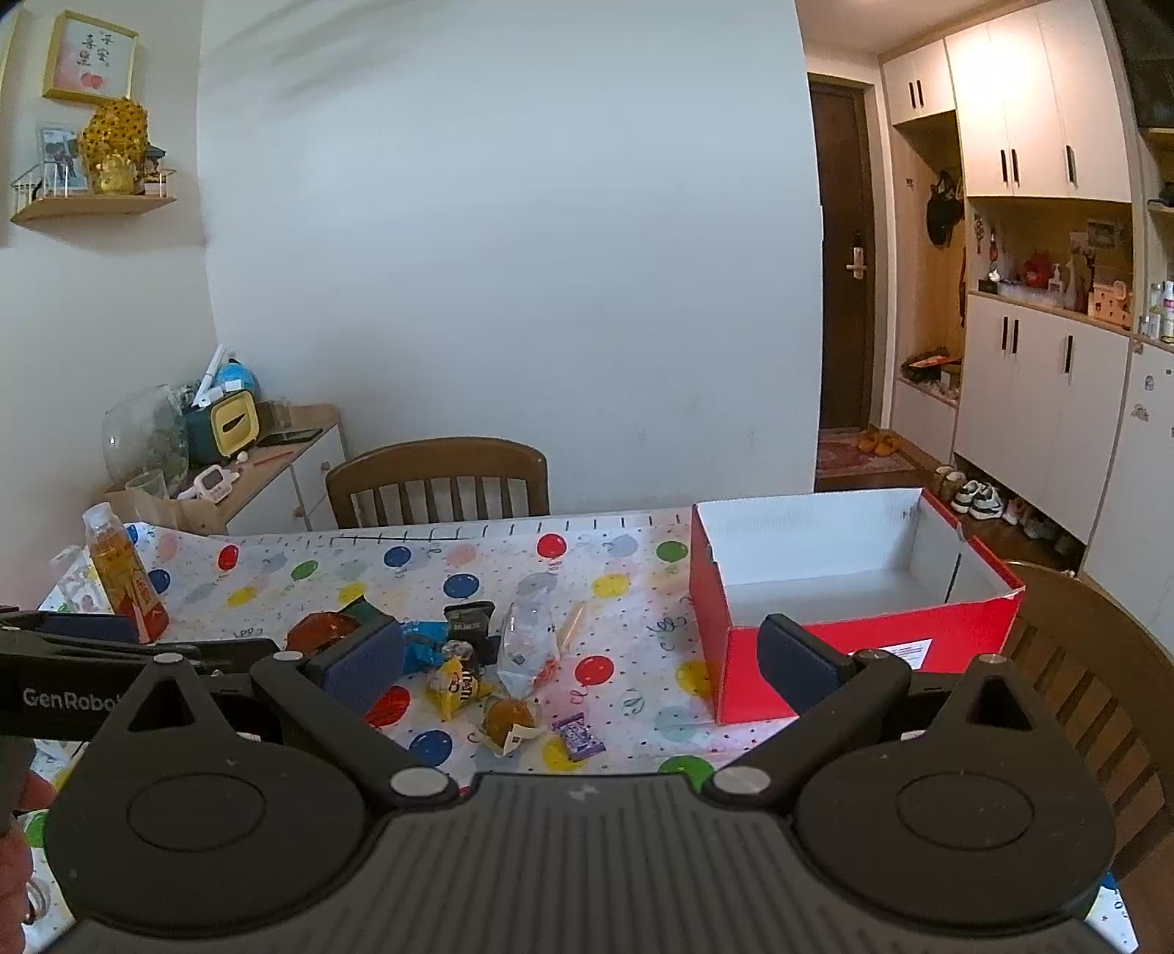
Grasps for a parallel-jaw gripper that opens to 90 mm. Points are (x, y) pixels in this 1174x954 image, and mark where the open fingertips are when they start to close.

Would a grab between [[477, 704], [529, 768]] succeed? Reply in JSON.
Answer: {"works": true}

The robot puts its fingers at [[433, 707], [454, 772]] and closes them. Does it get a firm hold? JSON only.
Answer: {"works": false, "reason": "misses"}

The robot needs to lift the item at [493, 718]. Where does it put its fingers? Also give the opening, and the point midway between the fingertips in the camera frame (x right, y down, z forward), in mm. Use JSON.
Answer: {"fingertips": [[461, 744], [556, 716]], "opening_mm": 83, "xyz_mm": [-60, 199, 422]}

